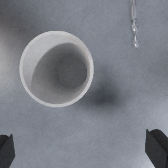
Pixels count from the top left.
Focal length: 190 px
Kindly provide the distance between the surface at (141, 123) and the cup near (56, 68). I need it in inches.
5.8 inches.
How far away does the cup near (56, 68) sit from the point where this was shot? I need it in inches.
10.8 inches.
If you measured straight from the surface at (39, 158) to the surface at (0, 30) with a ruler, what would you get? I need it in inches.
8.2 inches.
